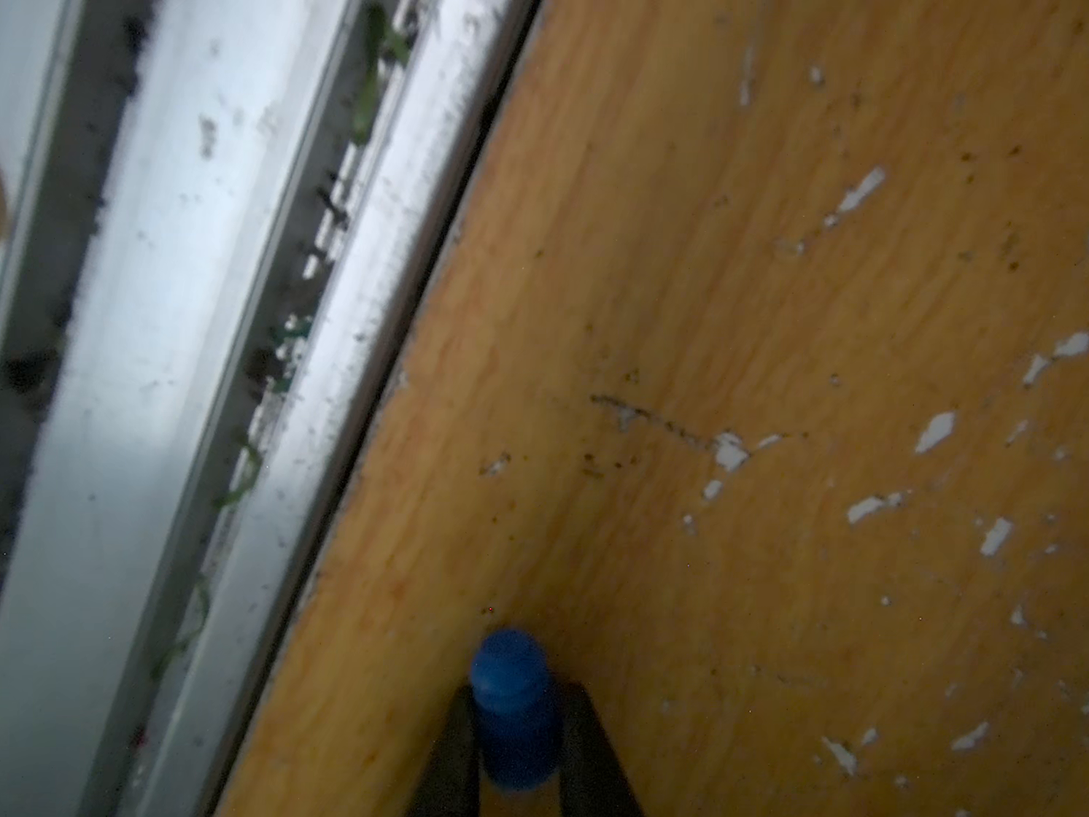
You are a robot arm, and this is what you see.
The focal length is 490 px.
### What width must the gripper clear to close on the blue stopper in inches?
0.6 inches

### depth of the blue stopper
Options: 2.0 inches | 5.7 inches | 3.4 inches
3.4 inches

